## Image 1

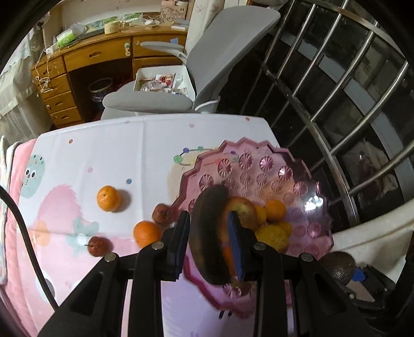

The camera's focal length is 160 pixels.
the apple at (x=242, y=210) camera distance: 20.5 centimeters
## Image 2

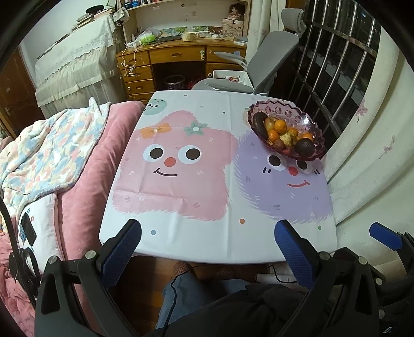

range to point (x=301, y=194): 39.7 centimeters
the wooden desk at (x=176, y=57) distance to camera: 106.7 centimeters
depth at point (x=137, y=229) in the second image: 10.2 centimeters
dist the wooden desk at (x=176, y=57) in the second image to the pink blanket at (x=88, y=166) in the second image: 111.6 centimeters
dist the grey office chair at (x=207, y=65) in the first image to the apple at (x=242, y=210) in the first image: 48.3 centimeters
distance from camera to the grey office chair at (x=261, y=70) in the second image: 71.0 centimeters
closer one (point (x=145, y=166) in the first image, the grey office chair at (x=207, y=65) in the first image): point (x=145, y=166) in the first image
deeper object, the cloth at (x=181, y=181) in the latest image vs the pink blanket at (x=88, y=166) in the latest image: the pink blanket
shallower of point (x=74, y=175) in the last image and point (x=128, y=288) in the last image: point (x=74, y=175) in the last image
